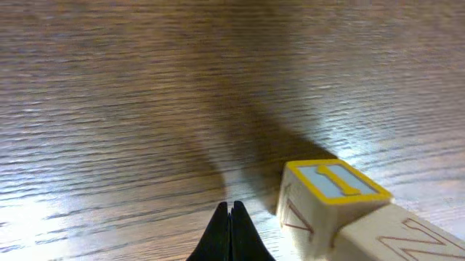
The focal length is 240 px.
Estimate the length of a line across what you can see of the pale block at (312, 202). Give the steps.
True size ≈ 3.8 cm
Opposite edges: (282, 228), (354, 169)
Size in pixels = √((354 - 282)² + (228 - 169)²) = 93 px
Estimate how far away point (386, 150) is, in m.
0.115
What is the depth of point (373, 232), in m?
0.070
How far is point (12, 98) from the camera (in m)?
0.071
